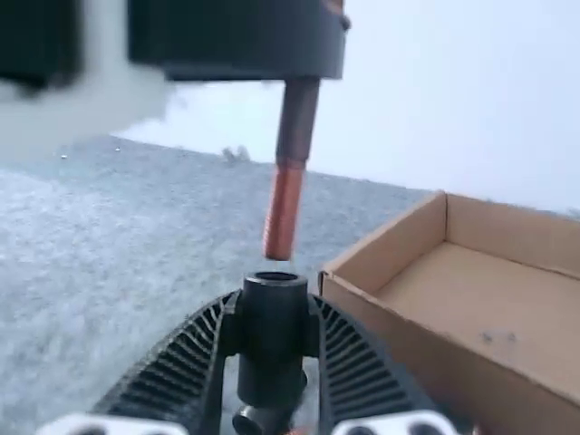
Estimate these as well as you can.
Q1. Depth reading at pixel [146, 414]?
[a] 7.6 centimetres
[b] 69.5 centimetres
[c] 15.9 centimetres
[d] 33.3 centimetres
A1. a

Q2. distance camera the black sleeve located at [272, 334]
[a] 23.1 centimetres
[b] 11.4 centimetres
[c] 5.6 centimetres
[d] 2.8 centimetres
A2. b

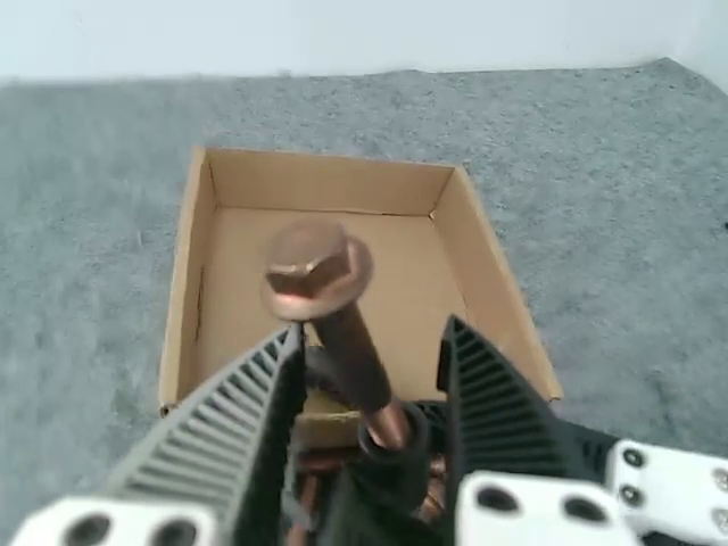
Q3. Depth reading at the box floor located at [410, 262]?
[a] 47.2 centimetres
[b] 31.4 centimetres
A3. b

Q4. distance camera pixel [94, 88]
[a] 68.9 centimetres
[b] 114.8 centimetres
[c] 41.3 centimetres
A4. c

